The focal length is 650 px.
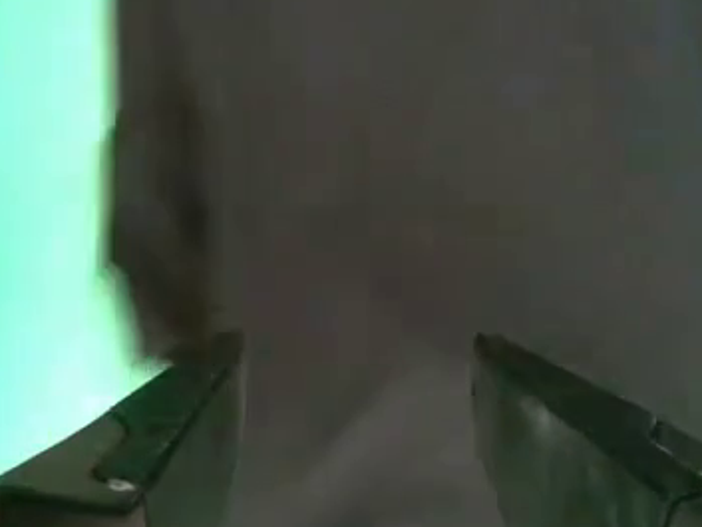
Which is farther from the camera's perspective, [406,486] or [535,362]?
[406,486]

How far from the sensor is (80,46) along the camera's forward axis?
14.6 centimetres

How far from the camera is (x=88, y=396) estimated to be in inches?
6.44

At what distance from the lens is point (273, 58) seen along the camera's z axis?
15.1cm

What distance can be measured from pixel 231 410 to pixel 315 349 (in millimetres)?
79

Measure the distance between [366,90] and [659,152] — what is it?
0.074 metres

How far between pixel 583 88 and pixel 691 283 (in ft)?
0.189

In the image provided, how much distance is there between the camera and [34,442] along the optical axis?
0.540 feet

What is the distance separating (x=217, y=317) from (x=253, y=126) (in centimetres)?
4.9

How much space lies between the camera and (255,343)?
6.48 inches

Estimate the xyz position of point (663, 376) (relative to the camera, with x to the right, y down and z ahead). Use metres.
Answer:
(0.081, 0.029, 0.178)

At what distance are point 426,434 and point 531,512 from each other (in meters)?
0.091

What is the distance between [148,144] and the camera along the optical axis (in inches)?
5.99

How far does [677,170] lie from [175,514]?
15.0cm

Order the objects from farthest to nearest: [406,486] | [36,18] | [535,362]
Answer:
[406,486]
[36,18]
[535,362]

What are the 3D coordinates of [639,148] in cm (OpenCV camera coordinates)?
(7.0, -2.8, 16.5)

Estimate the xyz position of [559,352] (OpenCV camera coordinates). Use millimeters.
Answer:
(53, 23, 173)

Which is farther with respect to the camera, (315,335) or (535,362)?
(315,335)

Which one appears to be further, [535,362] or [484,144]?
[484,144]

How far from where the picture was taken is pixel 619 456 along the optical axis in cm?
6.8

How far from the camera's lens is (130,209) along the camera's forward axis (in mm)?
155

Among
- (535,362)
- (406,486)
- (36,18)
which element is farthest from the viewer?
(406,486)

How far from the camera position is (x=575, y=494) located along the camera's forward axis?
0.244 feet
